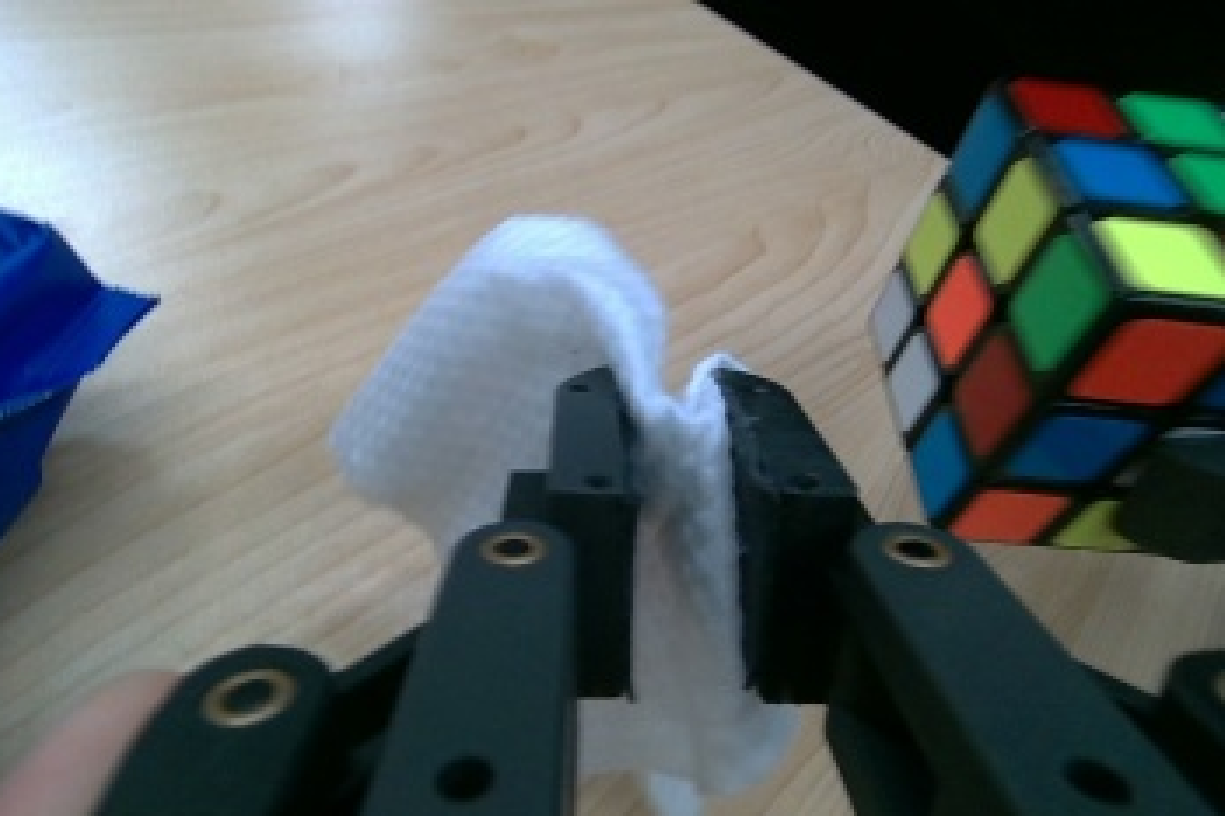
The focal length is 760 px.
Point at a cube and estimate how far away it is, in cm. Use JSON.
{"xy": [1111, 299], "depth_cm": 9.4}
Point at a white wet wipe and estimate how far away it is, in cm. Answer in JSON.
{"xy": [498, 351], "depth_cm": 10.3}
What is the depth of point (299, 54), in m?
0.318
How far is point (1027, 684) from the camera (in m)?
0.054
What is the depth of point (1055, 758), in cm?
4.7
